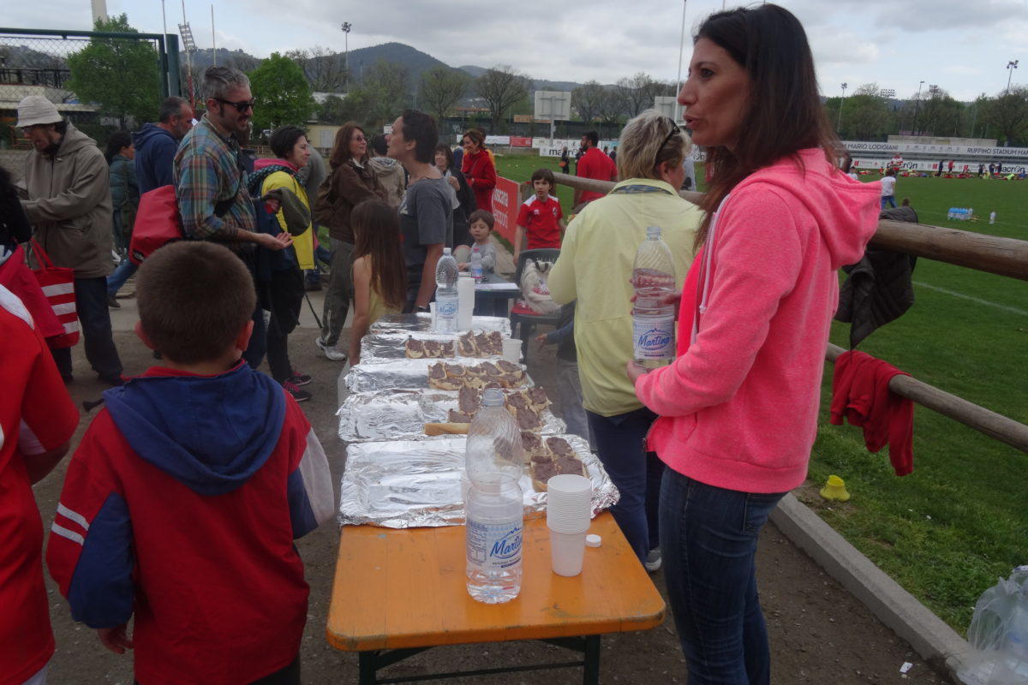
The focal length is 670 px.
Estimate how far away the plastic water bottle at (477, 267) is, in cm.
650.4
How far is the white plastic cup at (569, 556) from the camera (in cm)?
181.3
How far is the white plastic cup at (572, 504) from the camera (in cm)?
177.5
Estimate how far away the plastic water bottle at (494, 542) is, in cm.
166.4
